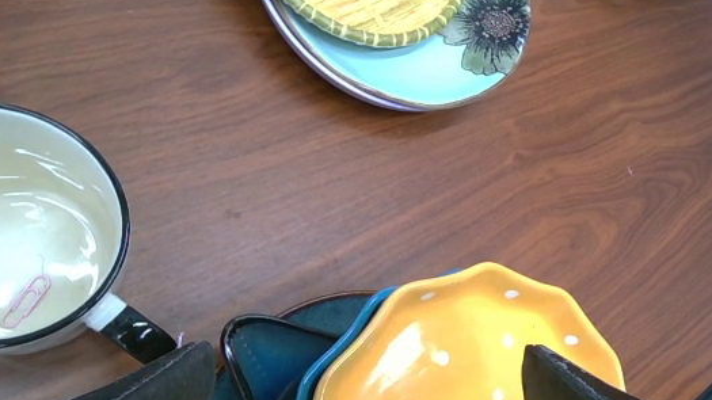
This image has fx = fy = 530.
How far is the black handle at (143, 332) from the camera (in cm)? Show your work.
Actual span ≈ 1.4 cm
Endpoints: (129, 352), (151, 322)
Span in pixels = √((151 − 129)² + (352 − 322)²) = 37 px
Depth = focal length × actual span ÷ span in pixels = 530 × 1.4 ÷ 37 = 20.1 cm
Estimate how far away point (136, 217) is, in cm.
28.3
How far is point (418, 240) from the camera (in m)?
0.362
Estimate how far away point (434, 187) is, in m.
0.377
